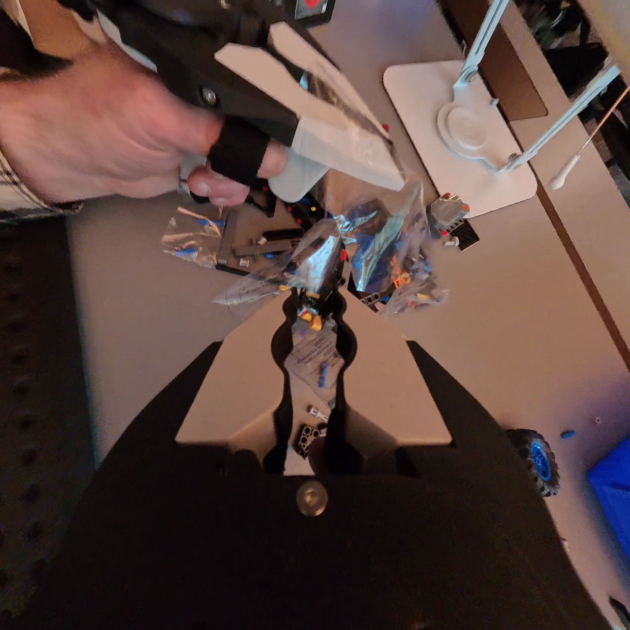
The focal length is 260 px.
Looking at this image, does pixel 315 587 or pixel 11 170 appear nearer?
pixel 315 587

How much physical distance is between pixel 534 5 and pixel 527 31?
1.92 meters

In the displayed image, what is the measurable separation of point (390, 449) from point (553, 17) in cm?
257.4

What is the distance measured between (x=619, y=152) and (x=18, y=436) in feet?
5.44

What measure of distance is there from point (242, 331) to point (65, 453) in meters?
0.18

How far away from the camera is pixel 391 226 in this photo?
171mm

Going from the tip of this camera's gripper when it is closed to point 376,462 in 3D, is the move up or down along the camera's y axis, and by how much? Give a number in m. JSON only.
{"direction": "down", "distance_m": 0.047}

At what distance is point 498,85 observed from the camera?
0.40 meters

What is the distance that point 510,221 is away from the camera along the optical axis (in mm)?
348

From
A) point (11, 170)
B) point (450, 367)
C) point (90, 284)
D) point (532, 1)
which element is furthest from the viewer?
point (532, 1)

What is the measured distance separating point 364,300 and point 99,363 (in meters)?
0.22

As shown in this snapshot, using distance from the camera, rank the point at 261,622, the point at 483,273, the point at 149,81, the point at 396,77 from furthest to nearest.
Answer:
the point at 396,77 → the point at 483,273 → the point at 149,81 → the point at 261,622

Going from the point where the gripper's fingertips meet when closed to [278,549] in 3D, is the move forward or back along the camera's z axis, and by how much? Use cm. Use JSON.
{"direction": "back", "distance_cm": 10.9}

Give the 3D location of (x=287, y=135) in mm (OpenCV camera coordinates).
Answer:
(-13, -83, 121)

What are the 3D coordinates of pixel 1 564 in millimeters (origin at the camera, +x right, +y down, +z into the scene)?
(-188, 150, 158)

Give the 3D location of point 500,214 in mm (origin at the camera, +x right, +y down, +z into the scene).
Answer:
(243, -132, 347)

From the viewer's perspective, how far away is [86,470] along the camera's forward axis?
0.18 meters

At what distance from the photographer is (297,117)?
116 mm

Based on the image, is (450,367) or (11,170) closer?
(11,170)

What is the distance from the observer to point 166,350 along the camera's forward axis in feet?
0.71

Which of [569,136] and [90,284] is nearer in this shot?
[90,284]

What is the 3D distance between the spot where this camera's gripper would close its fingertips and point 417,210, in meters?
0.10

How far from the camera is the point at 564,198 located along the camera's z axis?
38.6 centimetres

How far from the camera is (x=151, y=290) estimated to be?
0.23 metres

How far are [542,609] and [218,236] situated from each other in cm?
27.0

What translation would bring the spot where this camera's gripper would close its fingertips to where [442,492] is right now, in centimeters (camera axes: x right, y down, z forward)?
(2.4, 4.9, -10.2)

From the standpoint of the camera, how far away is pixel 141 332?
216 mm
